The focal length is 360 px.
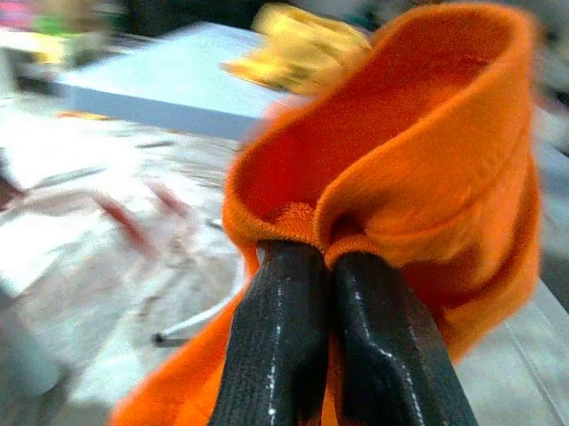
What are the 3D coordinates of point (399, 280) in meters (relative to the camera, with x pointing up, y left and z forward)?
(-0.014, -0.022, 0.069)

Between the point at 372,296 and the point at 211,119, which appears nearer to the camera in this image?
the point at 372,296

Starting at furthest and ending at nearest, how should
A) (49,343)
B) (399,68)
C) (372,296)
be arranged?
(49,343) → (399,68) → (372,296)

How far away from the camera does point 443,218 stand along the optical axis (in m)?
0.074

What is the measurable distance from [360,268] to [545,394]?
133.7cm

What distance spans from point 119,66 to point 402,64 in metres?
0.627

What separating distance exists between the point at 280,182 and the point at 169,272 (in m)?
1.172

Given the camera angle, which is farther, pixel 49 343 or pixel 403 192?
pixel 49 343

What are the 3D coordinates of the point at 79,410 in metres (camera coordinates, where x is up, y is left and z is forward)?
(-0.459, 0.464, 0.824)

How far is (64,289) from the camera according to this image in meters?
1.063

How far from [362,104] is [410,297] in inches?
2.09

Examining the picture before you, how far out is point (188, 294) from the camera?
3.689 feet

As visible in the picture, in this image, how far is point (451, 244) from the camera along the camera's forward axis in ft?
0.251

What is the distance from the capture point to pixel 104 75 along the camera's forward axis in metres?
0.547

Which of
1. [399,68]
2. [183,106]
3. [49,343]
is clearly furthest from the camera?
[49,343]

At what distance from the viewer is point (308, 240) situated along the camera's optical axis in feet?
0.259

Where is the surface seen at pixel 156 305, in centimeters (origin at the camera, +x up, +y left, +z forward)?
(-28.5, 37.3, 106.7)

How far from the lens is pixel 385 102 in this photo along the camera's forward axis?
0.314 feet

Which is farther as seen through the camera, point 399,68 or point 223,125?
point 223,125

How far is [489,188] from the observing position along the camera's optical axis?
0.075 metres

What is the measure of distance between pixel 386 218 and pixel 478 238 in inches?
0.82

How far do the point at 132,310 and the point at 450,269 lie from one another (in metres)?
1.100

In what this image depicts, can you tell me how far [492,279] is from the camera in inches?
3.59
